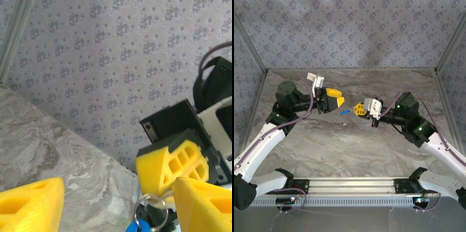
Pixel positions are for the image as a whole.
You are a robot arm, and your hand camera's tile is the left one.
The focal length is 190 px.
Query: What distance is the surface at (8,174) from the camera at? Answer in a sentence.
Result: The camera is 47 cm from the surface at (8,174).
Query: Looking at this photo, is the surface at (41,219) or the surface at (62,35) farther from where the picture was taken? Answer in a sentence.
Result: The farther one is the surface at (62,35).
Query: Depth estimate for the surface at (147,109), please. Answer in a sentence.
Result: The camera is 76 cm from the surface at (147,109).
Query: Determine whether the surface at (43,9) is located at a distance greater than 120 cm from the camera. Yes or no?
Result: no
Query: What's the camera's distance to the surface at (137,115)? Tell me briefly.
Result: 77 cm or so.
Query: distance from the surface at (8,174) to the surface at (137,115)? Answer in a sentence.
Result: It comes to 49 cm.
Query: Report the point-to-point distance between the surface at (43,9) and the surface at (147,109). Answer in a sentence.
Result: It's about 55 cm.
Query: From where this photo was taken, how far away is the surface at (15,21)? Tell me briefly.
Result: Estimated at 71 cm.
